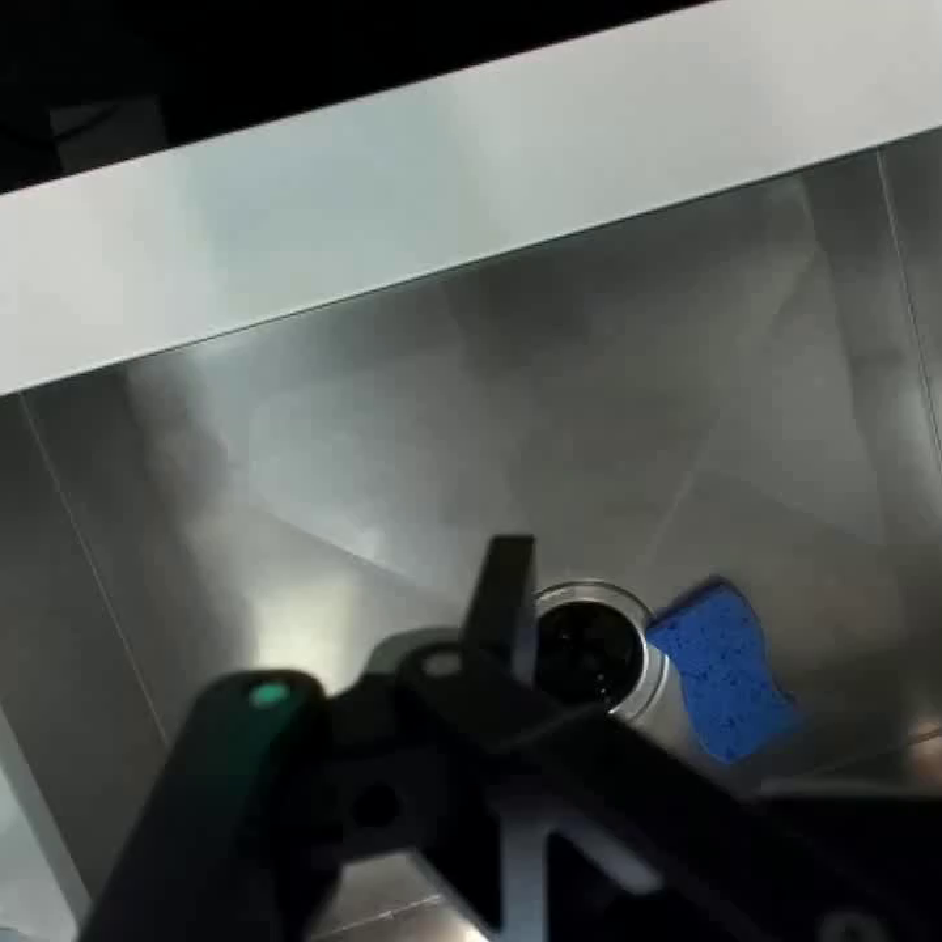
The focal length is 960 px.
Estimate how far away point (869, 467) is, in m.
0.670
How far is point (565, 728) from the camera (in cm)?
9.6
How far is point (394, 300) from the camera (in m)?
0.610
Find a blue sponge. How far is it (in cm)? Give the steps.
Position in the image: (705, 632)
Endpoints: (685, 595), (761, 745)
Apparent span = sqrt((761 - 685)^2 + (745 - 595)^2) = 168 px
Real span ≈ 12.0 cm
Distance from the camera = focal length * real span / apparent span = 960 * 12.0 / 168 = 68.6 cm
